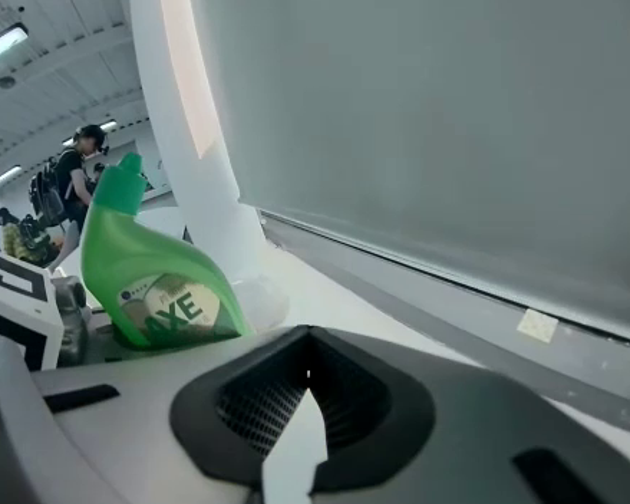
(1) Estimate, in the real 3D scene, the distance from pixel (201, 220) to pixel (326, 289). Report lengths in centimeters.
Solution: They're about 40.5cm apart.
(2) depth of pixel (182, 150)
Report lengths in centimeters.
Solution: I'd estimate 49.5cm.
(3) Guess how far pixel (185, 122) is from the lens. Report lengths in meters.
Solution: 0.463m.
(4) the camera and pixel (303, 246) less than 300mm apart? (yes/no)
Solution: no
